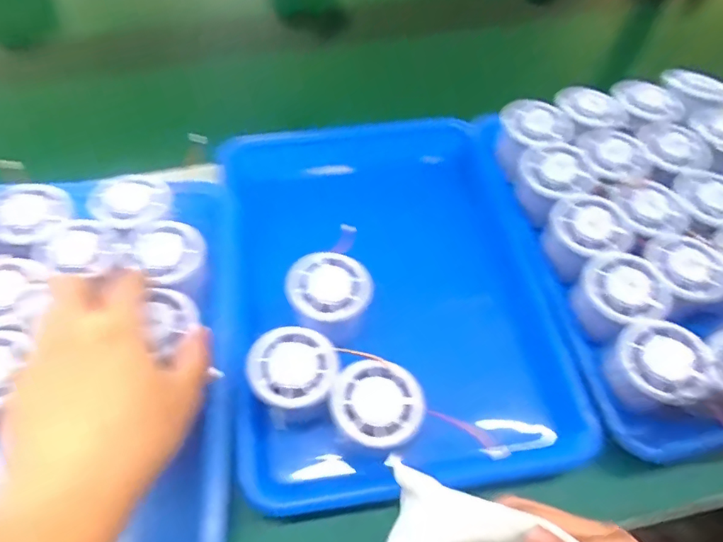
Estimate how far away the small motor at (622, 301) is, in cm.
38.8
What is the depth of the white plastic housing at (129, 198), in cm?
41.2
